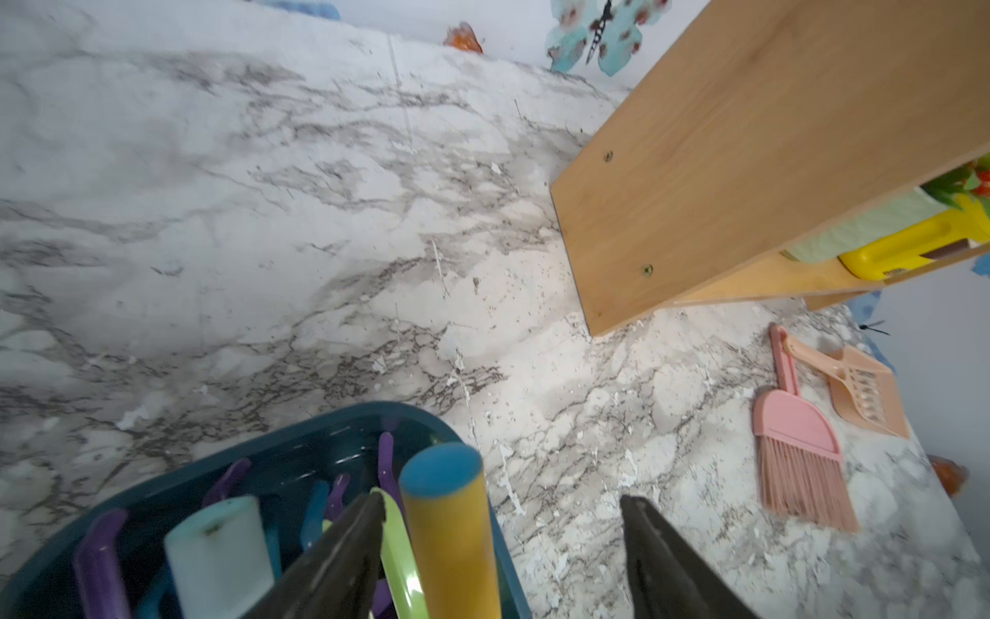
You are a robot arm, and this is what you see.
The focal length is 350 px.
How much farther forward along the approach axis is the pink brush than the fingertips?
A) 8.3 centimetres
B) 33.2 centimetres
C) 16.6 centimetres
C)
How big is the sideways gap from the hand to the pink brush, and which way?
A) right 28.9 centimetres
B) left 28.9 centimetres
A)
